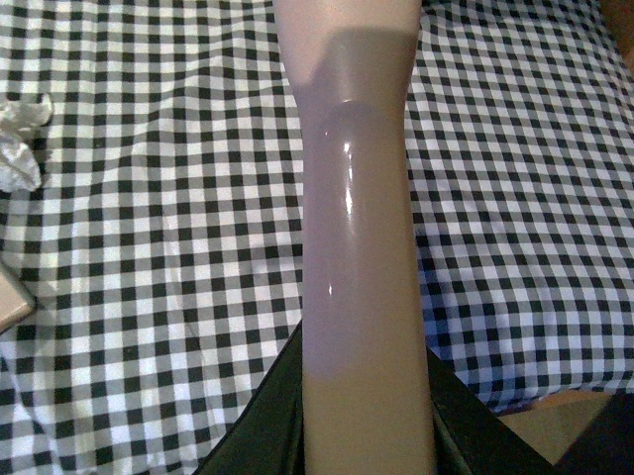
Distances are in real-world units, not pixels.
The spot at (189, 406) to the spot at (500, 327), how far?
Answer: Approximately 24.8 centimetres.
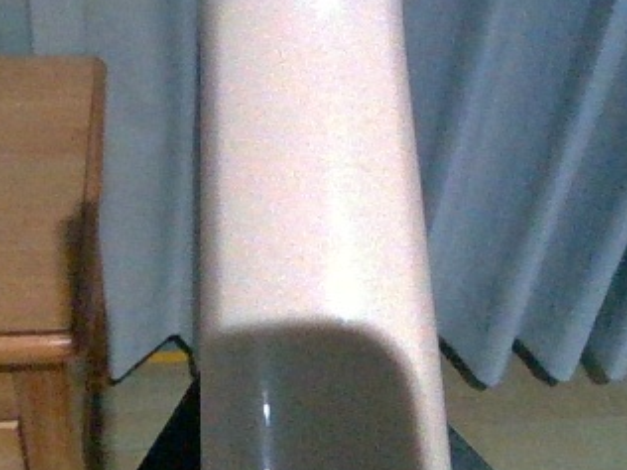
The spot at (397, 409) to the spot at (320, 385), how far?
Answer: Approximately 0.7 centimetres.
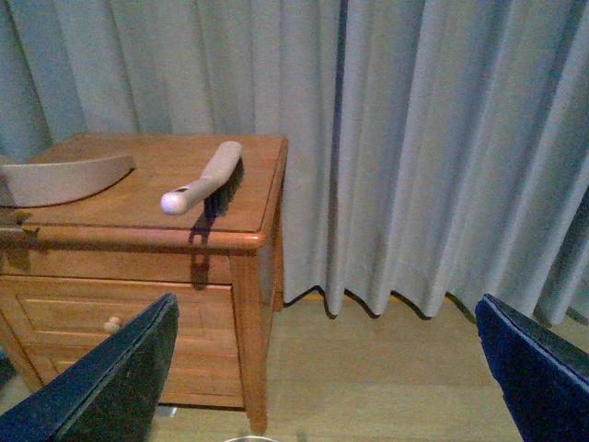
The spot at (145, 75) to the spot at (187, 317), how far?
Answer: Approximately 52.6 centimetres.
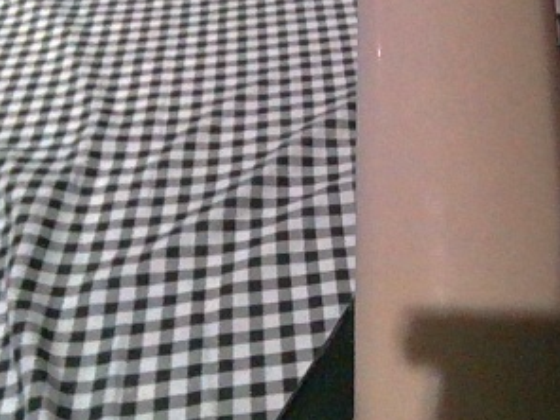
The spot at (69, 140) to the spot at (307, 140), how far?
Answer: Approximately 22.7 centimetres.
